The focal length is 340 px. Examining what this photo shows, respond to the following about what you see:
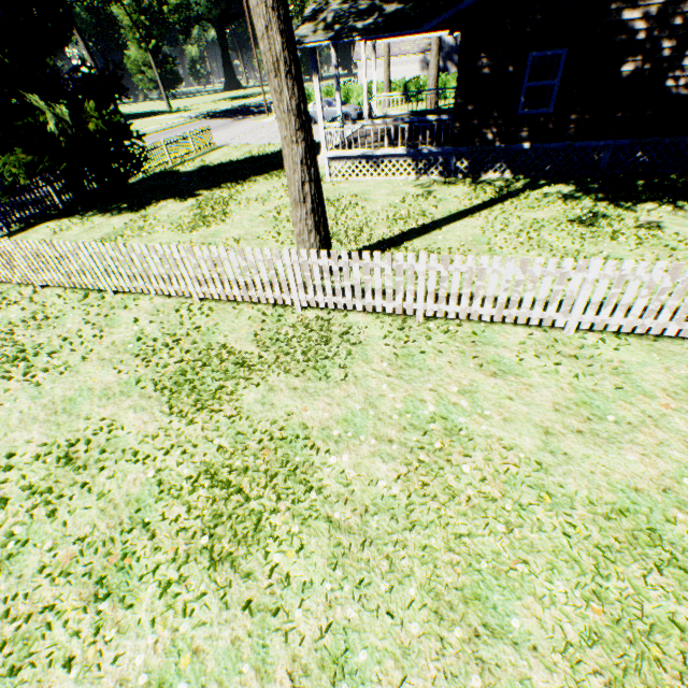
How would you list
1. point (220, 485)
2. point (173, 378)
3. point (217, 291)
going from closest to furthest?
1. point (220, 485)
2. point (173, 378)
3. point (217, 291)

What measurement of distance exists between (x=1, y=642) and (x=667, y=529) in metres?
6.63

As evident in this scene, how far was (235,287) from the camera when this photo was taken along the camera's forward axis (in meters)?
7.27

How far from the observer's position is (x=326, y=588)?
341 cm

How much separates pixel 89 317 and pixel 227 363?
166 inches

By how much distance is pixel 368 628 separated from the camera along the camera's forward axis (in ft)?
10.3

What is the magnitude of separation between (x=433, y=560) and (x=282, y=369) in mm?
3594

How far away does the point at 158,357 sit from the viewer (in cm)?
650

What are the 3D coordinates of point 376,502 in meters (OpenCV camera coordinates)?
(0.38, 1.85, 4.01)

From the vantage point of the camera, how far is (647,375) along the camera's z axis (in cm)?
505

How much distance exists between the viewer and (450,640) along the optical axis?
9.93 feet

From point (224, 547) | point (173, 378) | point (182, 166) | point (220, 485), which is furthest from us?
point (182, 166)

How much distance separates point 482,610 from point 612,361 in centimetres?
417

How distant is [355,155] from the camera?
535 inches

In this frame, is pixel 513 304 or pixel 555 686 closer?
pixel 555 686

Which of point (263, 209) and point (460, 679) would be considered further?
point (263, 209)

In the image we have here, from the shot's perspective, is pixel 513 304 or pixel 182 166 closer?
pixel 513 304

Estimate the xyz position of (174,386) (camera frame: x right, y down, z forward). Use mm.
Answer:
(-2876, 721, 5844)

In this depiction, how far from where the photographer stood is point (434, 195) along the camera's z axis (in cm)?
1202

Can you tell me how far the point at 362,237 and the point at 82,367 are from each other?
24.0ft

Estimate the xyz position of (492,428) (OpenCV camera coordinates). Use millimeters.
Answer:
(2000, 1134, 4621)

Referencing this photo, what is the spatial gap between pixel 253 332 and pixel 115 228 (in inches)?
376

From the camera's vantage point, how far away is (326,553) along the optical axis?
3.65 metres
